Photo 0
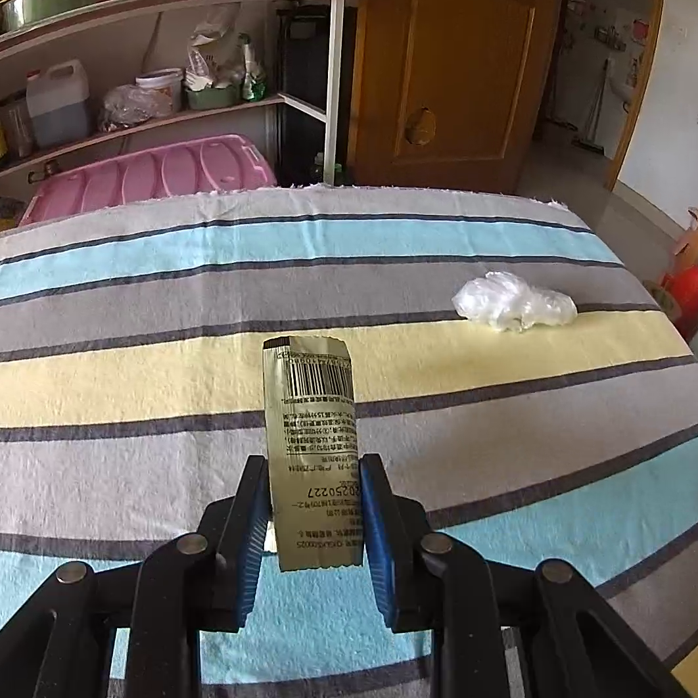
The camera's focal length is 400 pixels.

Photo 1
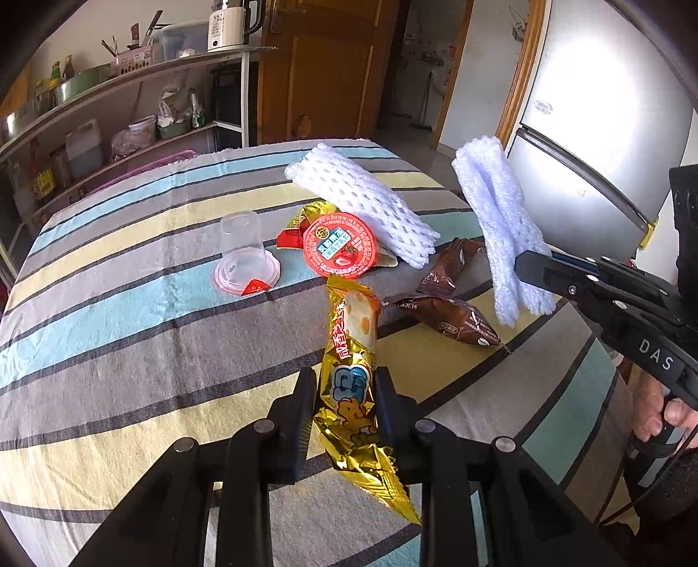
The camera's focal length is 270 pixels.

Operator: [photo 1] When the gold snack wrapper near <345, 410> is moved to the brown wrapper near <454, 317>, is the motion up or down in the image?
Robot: up
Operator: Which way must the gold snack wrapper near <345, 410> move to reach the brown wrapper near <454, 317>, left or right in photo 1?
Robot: right
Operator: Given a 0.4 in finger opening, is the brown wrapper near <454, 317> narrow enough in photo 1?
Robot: no
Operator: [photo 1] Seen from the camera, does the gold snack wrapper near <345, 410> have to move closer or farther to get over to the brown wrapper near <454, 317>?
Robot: farther
